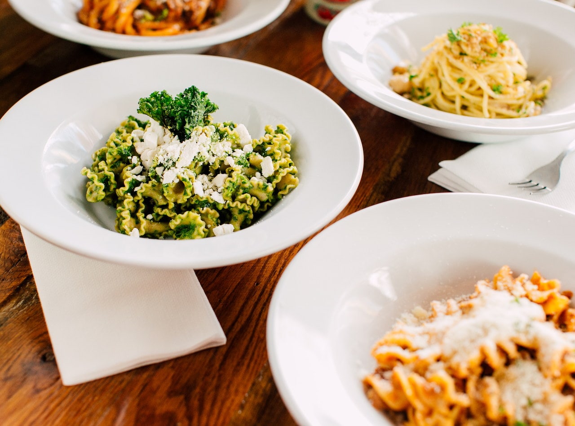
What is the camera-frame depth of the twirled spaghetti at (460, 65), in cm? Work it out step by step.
Edges: (393, 67), (542, 104)
True span across the view ≈ 14.4 cm
Span in pixels = sqrt((542 - 393)^2 + (104 - 67)^2) = 154 px
Focal length ≈ 840 px
Distance from the camera = focal length * true span / span in pixels = 840 * 14.4 / 154 = 78.5 cm
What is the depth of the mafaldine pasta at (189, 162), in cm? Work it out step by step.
Edges: (81, 171), (298, 171)
True span across the view ≈ 15.8 cm
Span in pixels = 298 - 81 = 217 px
Distance from the camera = focal length * true span / span in pixels = 840 * 15.8 / 217 = 61.2 cm
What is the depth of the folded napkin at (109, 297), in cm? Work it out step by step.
Edges: (43, 315), (195, 274)
True span across the view ≈ 10.6 cm
Span in pixels = sqrt((195 - 43)^2 + (315 - 274)^2) = 157 px
Distance from the camera = focal length * true span / span in pixels = 840 * 10.6 / 157 = 56.7 cm
